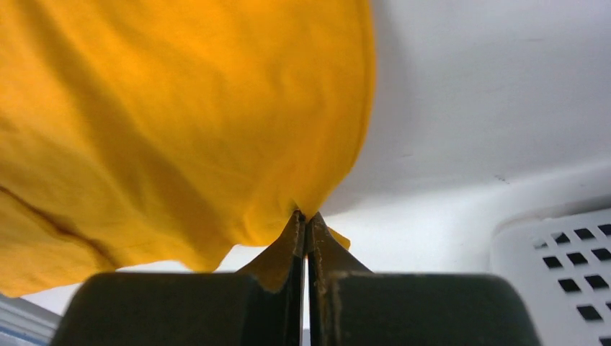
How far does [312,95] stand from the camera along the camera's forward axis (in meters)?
0.12

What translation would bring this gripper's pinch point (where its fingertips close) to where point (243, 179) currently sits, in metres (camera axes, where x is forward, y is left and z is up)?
(0.010, 0.032, 0.017)

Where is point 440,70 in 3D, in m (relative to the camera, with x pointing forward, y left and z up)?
(0.118, -0.050, 0.041)

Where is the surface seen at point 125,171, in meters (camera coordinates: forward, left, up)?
(0.153, 0.091, 0.002)

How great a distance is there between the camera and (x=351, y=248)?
212 millimetres

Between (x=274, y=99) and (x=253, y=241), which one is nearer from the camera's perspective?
(x=274, y=99)

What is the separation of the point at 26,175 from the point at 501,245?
0.850ft

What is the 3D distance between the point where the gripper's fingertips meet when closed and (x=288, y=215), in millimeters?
30

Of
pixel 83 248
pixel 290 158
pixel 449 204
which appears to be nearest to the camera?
pixel 290 158

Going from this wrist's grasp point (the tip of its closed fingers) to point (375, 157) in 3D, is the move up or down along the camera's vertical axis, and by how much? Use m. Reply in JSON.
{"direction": "up", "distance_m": 0.028}

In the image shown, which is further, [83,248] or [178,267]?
[178,267]

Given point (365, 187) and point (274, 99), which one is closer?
point (274, 99)

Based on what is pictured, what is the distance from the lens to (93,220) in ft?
0.61

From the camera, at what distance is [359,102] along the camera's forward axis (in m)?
0.12

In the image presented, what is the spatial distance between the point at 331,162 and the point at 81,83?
0.11 metres

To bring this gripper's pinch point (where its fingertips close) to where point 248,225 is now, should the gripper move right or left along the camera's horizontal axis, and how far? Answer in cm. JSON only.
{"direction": "left", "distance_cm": 3.5}

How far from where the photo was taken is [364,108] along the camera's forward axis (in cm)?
12.7

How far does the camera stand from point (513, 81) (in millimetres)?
121

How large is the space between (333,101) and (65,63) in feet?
0.34

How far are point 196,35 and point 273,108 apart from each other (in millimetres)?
39

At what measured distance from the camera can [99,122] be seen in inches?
5.33

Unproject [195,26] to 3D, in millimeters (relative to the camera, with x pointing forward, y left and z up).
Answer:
(108, 39, 52)

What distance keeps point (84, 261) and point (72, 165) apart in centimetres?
9.1

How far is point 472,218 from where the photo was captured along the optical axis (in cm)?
18.6

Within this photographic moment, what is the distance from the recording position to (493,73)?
0.391 feet

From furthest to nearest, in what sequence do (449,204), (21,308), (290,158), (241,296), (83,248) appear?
(21,308), (83,248), (449,204), (290,158), (241,296)
